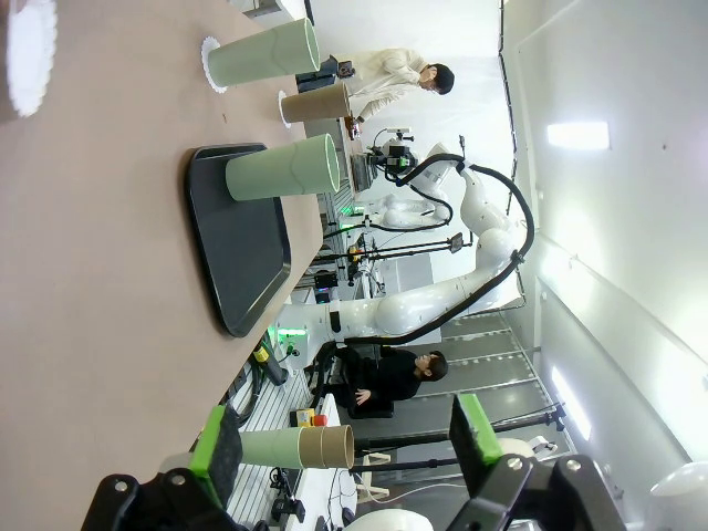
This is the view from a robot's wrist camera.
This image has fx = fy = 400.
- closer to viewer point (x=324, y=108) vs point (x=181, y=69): Point (x=181, y=69).
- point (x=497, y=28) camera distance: 2721 mm.
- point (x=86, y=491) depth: 227 mm.
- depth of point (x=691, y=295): 1744 mm.
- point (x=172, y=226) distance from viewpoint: 420 mm.
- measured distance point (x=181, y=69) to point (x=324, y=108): 470 mm.
